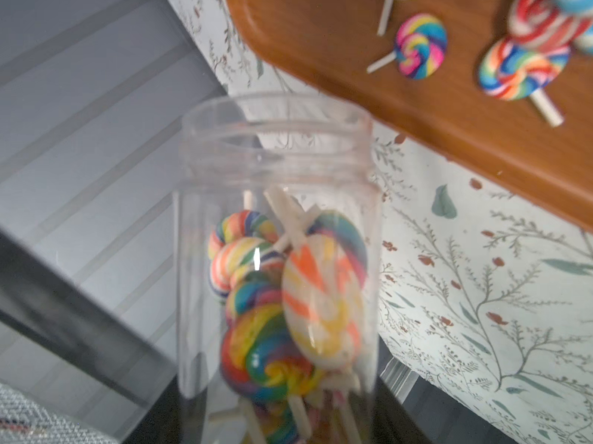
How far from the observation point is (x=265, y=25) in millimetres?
184

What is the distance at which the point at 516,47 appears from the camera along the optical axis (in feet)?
0.35

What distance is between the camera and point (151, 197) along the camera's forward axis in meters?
0.28

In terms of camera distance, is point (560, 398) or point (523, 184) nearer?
point (523, 184)

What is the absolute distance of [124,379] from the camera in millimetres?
294

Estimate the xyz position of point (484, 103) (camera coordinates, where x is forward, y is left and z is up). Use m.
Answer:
(0.131, -0.090, 0.054)

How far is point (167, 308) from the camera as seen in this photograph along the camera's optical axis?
0.31 metres

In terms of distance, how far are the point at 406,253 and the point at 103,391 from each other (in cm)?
38.2

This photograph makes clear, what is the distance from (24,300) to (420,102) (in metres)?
0.38

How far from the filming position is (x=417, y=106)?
0.15m

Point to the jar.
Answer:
(276, 152)

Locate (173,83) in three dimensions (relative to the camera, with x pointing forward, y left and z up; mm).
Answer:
(277, 142, 150)

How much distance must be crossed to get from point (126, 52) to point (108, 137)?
8.5 cm

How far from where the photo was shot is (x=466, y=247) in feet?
0.70

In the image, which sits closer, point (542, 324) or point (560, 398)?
point (542, 324)

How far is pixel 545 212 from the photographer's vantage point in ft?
0.50

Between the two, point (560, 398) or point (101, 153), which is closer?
point (101, 153)

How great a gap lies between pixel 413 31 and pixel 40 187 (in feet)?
1.07
